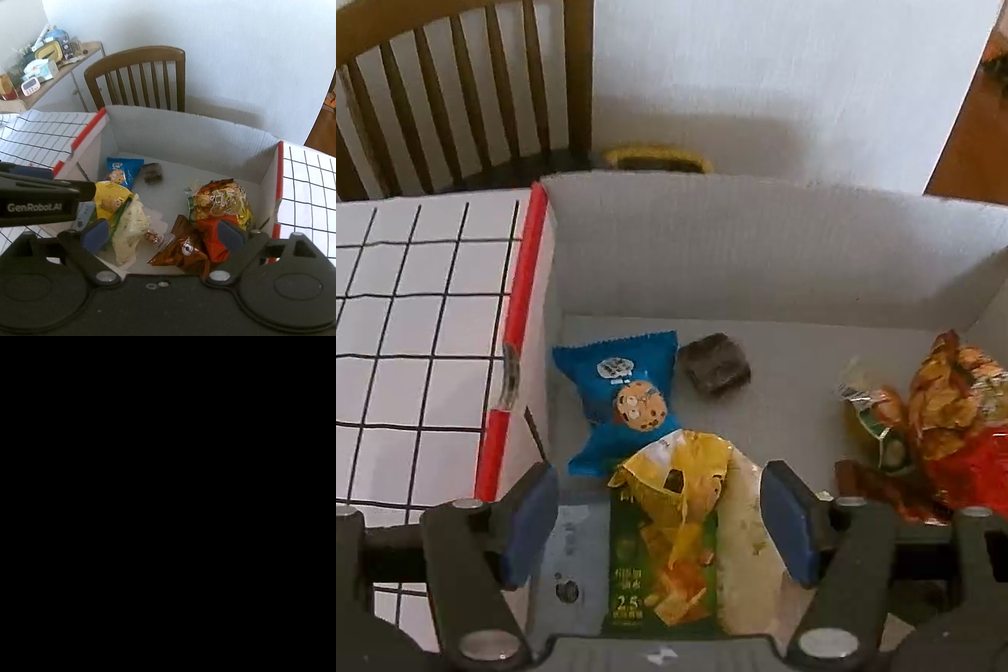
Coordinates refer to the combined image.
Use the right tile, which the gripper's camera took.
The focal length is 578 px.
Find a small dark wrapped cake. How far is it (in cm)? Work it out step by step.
Position in the image: (716, 363)
Opposite edges: (700, 337), (727, 394)
Size in the image = √((727 - 700)² + (394 - 337)²) = 63 px
Physical size ≈ 3.4 cm
Distance from the camera = focal length · physical size / size in the image = 578 · 3.4 / 63 = 31.2 cm
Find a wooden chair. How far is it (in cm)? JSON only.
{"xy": [451, 71], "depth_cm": 76.6}
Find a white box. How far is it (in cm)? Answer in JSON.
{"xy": [743, 240], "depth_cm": 30.0}
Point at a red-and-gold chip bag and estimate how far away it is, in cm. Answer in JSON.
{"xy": [971, 433], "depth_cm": 23.7}
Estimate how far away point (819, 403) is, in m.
0.33
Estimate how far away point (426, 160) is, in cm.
84.8
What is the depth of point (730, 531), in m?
0.24
